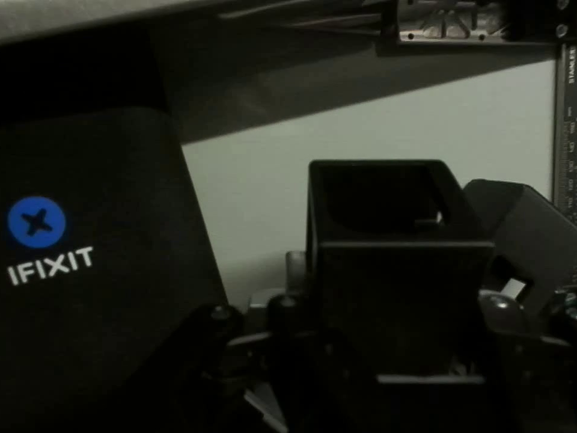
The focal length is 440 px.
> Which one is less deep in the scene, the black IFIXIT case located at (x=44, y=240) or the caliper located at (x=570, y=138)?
The black IFIXIT case.
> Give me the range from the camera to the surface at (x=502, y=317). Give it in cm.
11.8cm.
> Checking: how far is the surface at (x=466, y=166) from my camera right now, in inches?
9.2in.
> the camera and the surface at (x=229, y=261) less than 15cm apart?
No.
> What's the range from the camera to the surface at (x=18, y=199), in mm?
171mm.
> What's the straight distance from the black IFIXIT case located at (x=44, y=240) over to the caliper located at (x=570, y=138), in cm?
26.2cm.
